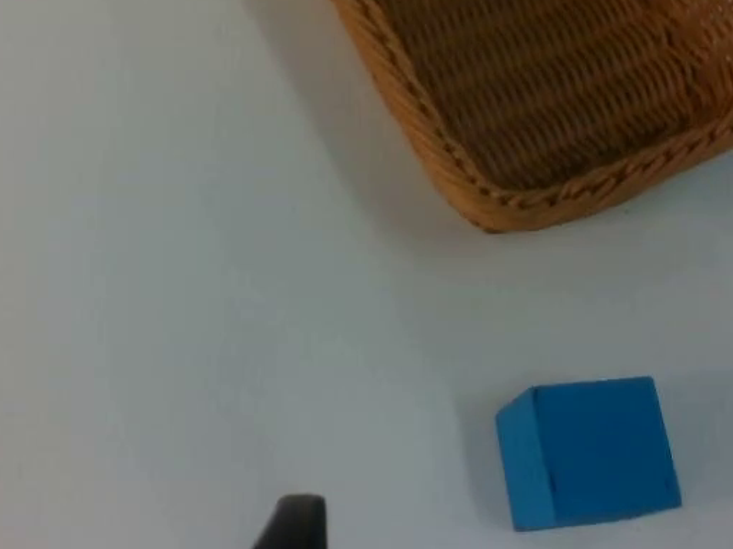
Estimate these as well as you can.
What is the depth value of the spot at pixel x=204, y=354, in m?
approx. 0.363 m
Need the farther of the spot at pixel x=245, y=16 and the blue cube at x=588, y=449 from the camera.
the spot at pixel x=245, y=16
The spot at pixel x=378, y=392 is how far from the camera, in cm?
approx. 36.6 cm
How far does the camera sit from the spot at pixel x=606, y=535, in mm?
approx. 356 mm
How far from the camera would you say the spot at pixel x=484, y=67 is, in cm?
approx. 42.3 cm
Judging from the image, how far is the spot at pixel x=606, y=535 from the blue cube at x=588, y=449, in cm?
approx. 5.8 cm
